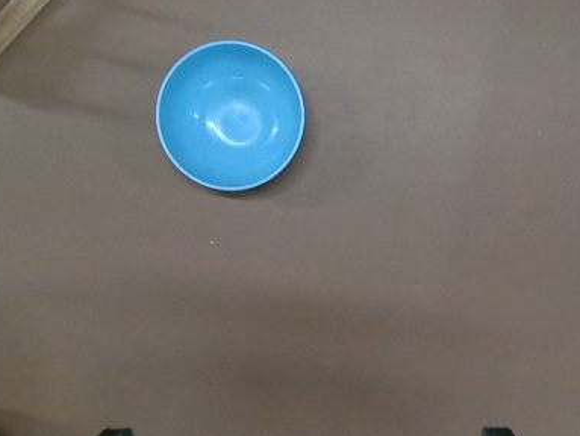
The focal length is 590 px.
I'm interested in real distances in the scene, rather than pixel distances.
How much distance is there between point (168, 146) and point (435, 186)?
0.846ft

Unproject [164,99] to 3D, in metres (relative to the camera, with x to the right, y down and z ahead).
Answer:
(-0.113, -0.108, 0.544)

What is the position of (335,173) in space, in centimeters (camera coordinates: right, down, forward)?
(4.6, -4.4, 58.2)

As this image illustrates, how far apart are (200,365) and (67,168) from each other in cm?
23.9

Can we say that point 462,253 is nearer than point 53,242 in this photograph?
Yes

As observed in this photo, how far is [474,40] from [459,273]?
231mm

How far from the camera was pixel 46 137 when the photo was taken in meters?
0.61

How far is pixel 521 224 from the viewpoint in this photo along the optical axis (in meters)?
0.57

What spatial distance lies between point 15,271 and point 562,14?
0.60 m

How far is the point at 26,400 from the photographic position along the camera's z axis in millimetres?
632

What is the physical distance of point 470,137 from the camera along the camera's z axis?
0.57m

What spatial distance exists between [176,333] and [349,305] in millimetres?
178

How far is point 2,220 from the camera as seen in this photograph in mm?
618

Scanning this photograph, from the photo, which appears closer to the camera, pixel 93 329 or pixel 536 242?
pixel 536 242

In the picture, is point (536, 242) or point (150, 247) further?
point (150, 247)

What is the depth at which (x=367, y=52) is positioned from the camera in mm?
569

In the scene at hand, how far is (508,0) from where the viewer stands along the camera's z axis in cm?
55.2

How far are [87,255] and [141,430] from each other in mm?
190

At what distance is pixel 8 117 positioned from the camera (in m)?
0.61

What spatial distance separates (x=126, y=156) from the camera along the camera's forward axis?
60.1 centimetres

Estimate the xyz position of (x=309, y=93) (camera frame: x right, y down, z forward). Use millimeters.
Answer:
(20, -123, 578)
